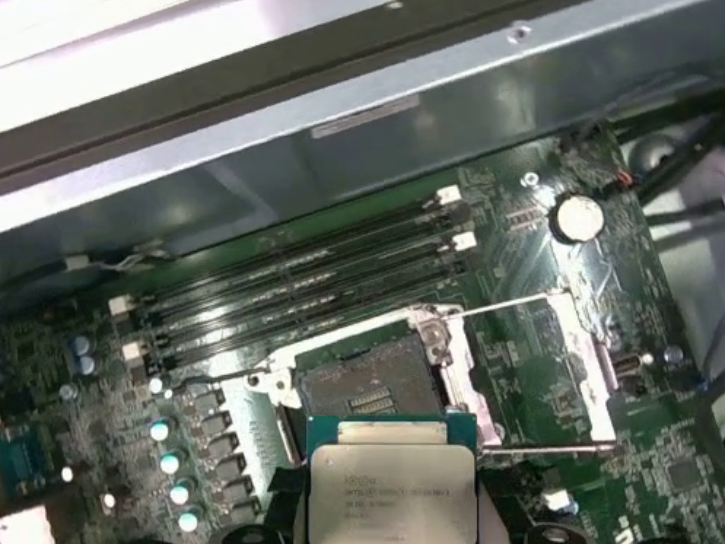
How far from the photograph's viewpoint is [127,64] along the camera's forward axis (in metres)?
0.290

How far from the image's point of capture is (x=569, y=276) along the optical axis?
10.35 inches

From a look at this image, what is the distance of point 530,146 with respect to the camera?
0.871 feet

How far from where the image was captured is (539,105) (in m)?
0.210

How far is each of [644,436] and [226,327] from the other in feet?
0.642

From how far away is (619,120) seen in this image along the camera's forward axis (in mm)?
279

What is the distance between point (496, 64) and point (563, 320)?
4.95 inches

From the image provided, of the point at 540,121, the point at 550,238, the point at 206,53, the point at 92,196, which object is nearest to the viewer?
the point at 92,196

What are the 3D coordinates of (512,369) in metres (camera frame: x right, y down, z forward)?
(0.068, 0.044, 0.262)

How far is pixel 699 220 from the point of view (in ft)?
0.913

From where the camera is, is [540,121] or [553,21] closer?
[553,21]

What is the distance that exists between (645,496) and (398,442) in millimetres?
171

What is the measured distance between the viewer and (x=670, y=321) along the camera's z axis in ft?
0.842

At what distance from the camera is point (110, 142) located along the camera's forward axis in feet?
0.377

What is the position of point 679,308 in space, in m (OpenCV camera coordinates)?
(0.143, 0.016, 0.260)

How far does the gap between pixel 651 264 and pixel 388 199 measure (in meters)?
0.124
